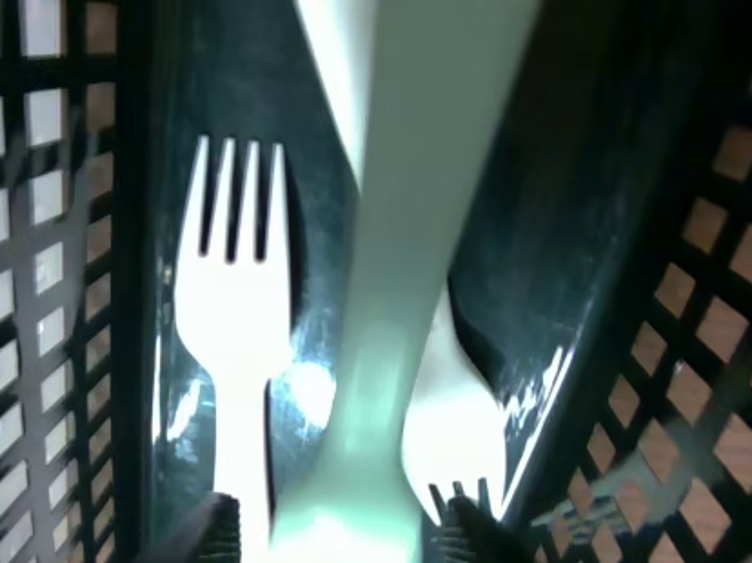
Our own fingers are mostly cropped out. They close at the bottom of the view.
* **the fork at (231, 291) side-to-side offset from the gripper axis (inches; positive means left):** +0.9
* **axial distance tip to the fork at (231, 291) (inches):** 1.8
